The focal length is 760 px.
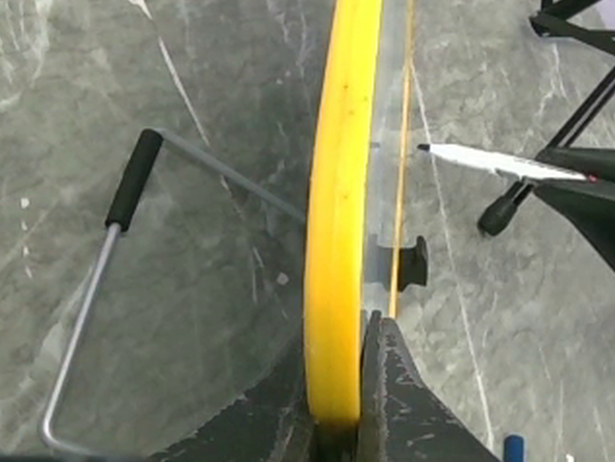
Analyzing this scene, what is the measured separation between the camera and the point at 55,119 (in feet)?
1.12

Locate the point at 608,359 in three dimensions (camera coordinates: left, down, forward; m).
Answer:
(-0.232, 0.099, 0.566)

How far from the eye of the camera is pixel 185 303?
34.9cm

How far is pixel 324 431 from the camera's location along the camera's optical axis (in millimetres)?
94

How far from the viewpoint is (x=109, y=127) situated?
358 mm

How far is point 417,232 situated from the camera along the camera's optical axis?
1.548ft

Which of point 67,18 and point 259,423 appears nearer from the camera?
point 259,423

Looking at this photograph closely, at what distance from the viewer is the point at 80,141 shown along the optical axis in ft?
1.13

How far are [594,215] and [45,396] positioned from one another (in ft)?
0.80

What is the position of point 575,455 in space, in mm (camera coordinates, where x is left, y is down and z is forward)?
(-179, 150, 492)

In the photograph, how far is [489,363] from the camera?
0.47 m

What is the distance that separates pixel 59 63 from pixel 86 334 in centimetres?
12.5

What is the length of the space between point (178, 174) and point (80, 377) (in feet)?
0.36

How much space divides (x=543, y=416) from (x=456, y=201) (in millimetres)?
153

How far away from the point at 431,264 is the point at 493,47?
0.25 metres

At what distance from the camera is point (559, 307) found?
0.55m

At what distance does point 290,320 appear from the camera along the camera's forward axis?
1.261 ft

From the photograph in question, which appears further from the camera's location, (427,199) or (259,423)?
(427,199)

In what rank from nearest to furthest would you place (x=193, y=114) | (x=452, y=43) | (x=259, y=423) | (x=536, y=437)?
(x=259, y=423)
(x=193, y=114)
(x=536, y=437)
(x=452, y=43)

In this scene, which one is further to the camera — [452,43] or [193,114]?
[452,43]

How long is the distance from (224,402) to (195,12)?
20.9cm

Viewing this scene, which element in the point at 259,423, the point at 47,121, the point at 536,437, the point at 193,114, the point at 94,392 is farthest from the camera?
the point at 536,437

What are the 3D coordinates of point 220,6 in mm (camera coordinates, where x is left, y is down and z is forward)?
(47, -125, 433)
